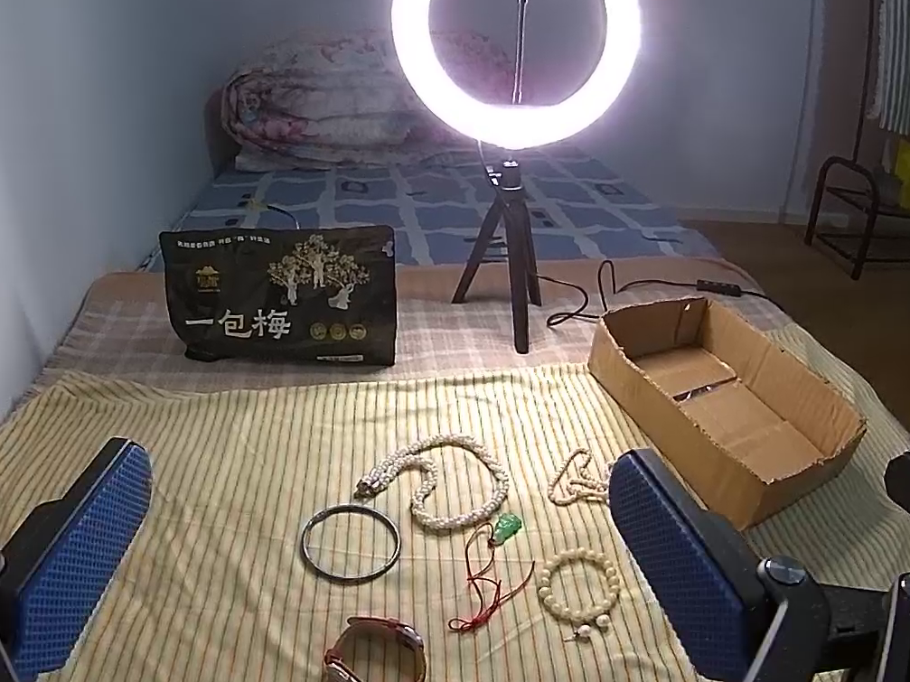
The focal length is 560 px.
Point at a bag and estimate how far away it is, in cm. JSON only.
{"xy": [283, 307], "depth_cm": 54.9}
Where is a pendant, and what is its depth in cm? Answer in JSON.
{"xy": [506, 528], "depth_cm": 36.8}
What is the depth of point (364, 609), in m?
0.318
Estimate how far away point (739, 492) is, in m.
0.323
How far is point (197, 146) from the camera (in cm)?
118.2
